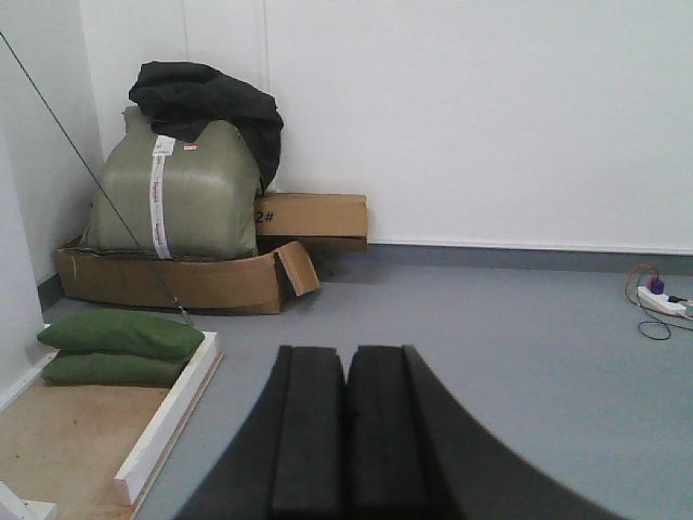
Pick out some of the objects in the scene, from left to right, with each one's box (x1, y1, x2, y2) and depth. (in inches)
wooden tray: [0, 333, 222, 520], 53.0 in
green sandbag: [38, 309, 204, 360], 62.3 in
green sandbag: [41, 351, 187, 386], 62.6 in
cardboard box: [55, 239, 319, 314], 78.2 in
green sandbag: [80, 106, 260, 259], 76.1 in
black cloth: [129, 62, 284, 190], 79.9 in
cardboard box: [256, 193, 368, 251], 85.6 in
white power strip: [637, 286, 687, 315], 83.1 in
blue power plug: [648, 276, 665, 295], 86.5 in

